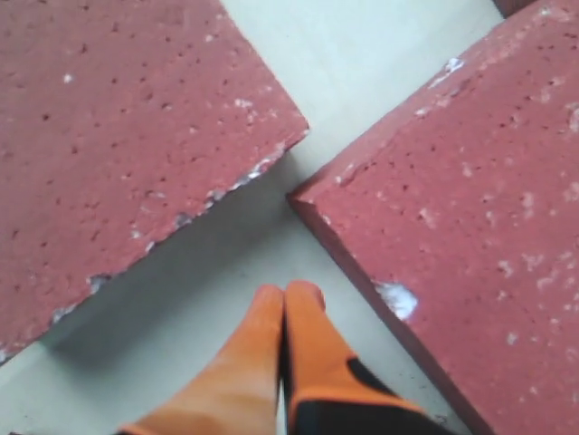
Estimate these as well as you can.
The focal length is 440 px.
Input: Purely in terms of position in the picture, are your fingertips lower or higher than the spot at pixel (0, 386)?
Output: Higher.
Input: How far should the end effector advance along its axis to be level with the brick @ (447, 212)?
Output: 2.0 centimetres.
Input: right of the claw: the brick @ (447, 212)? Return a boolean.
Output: True
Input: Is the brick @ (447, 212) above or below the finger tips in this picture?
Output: Above.
